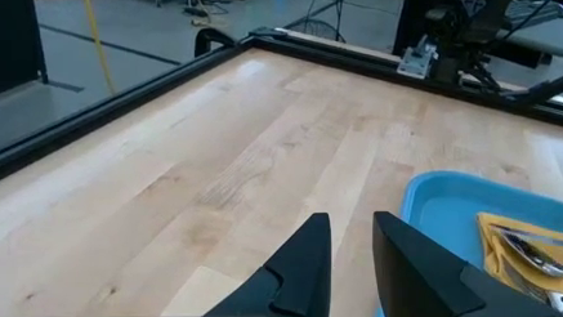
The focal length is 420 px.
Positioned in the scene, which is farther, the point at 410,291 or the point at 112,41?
the point at 112,41

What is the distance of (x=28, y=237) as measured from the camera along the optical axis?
344 millimetres

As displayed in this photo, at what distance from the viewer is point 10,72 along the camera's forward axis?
2566 mm

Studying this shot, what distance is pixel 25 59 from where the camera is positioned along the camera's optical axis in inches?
104.17

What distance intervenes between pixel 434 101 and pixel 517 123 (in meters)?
0.14

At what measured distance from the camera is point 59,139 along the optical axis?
455mm

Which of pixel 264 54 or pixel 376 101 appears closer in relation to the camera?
pixel 376 101

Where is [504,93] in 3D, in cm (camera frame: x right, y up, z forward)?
(40.2, 11.7, 72.3)

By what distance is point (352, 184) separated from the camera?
462 mm

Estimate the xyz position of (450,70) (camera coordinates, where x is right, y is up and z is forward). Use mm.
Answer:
(309, 162, 741)

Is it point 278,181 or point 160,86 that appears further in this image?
point 160,86

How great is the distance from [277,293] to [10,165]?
16.78 inches

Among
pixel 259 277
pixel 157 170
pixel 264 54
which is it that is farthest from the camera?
pixel 264 54

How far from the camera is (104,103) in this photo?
1.714ft

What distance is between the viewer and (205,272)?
0.33m

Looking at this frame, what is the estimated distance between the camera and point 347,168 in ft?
1.61

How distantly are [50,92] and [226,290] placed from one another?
279.0 centimetres

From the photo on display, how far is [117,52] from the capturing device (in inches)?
134.02

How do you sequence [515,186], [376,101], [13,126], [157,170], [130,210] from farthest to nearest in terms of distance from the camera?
[13,126] → [376,101] → [515,186] → [157,170] → [130,210]

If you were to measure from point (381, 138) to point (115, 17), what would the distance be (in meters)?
4.31

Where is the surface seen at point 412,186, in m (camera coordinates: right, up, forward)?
(0.141, -0.030, 0.441)

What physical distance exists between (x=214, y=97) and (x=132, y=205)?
26.6 centimetres

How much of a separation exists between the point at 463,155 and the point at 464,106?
0.20m
